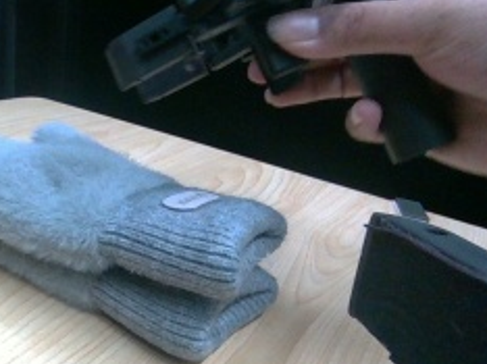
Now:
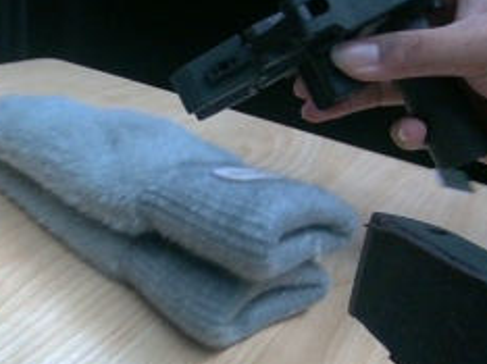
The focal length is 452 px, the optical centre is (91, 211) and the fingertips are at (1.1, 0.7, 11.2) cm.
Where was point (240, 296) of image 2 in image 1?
[212, 312]
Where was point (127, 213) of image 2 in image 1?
[90, 254]
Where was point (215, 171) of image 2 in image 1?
[164, 201]
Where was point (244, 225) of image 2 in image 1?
[209, 257]
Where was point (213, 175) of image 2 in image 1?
[164, 207]
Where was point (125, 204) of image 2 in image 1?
[86, 247]
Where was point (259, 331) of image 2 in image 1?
[226, 340]
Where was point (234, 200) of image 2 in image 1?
[193, 233]
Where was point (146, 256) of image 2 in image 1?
[117, 286]
